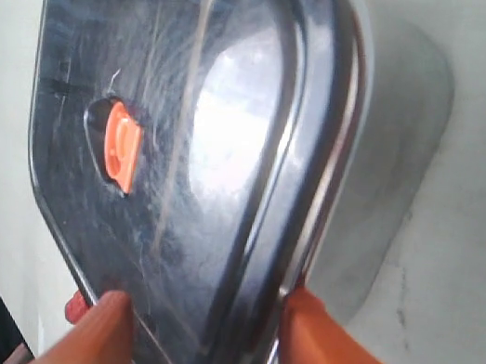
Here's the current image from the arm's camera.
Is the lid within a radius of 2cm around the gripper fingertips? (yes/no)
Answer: No.
